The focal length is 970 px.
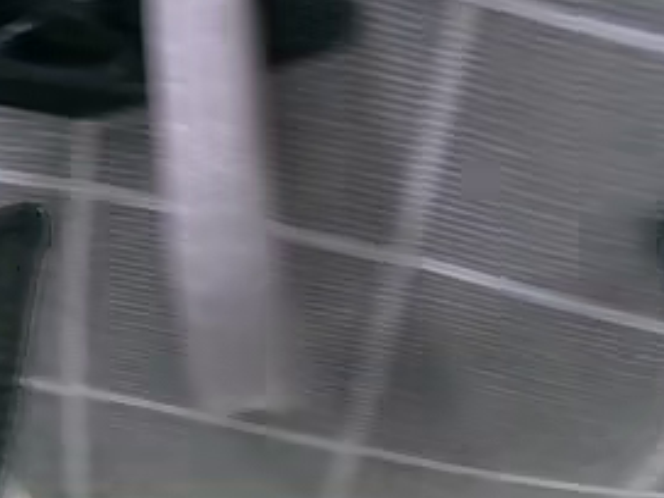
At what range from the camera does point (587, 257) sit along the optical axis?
0.123m

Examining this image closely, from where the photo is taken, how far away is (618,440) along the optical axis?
0.487 feet

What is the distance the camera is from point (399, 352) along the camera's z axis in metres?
0.138

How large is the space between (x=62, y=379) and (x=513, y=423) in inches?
2.70

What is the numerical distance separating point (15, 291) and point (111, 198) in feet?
0.124

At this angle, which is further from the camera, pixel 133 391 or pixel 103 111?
pixel 133 391

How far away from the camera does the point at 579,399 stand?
14.1cm

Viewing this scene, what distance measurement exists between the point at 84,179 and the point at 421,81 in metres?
0.045

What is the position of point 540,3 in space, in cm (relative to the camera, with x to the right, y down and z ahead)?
(2.2, -2.7, 10.4)

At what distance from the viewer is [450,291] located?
0.424ft

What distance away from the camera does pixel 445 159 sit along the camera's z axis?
11.7 centimetres

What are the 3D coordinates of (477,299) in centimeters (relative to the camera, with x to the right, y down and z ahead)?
(1.9, 0.6, 12.9)

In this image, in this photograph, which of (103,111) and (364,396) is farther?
(364,396)

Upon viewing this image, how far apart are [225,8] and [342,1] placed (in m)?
0.017

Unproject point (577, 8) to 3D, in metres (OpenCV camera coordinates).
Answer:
(0.026, -0.026, 0.104)

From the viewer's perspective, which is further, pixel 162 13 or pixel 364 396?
pixel 364 396

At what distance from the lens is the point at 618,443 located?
149 mm

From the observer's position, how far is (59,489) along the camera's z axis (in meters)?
0.171

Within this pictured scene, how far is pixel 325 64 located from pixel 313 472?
8.1 cm

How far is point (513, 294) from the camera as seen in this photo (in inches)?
5.04
